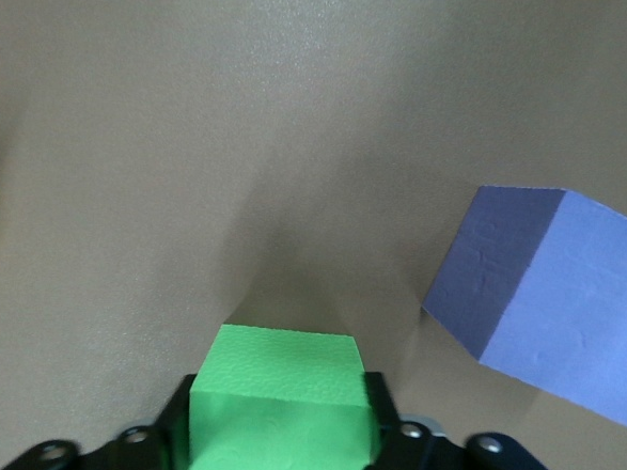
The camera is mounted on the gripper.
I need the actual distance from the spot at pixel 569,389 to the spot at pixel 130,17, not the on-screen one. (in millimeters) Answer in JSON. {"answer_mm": 209}
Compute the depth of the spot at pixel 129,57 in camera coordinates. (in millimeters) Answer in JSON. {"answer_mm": 167}
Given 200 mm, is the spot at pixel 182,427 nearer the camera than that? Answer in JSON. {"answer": true}
